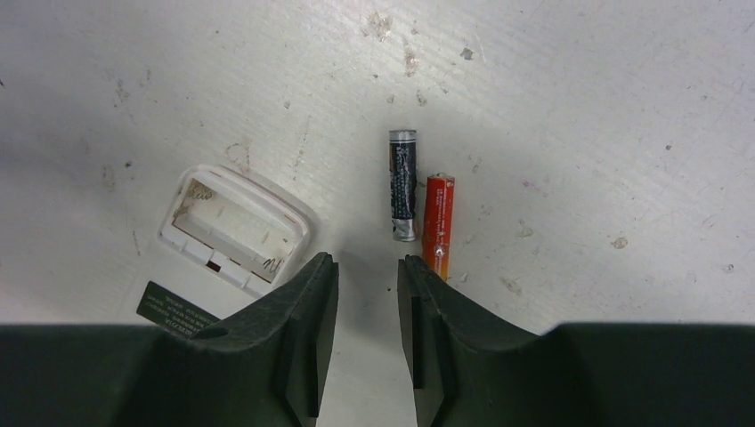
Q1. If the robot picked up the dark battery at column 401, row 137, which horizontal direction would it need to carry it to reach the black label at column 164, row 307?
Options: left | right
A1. left

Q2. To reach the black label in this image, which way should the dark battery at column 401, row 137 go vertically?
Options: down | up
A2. down

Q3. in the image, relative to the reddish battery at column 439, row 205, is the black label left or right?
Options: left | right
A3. left

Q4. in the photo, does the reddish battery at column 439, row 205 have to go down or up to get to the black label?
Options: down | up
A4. down

